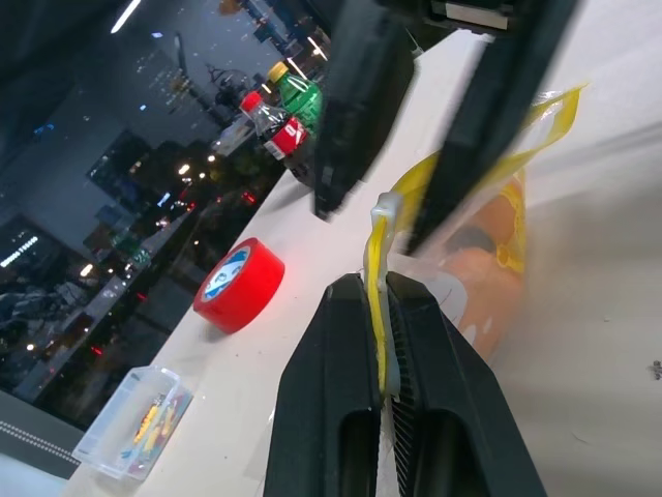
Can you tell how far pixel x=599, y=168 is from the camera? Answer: 22.5 cm
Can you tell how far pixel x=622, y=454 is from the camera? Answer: 13.5 cm
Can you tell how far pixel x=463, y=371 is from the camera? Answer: 6.6 cm
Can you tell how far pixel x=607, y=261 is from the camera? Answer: 18.4 cm
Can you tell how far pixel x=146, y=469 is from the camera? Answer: 37.0 cm
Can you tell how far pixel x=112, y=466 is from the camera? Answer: 39.9 cm
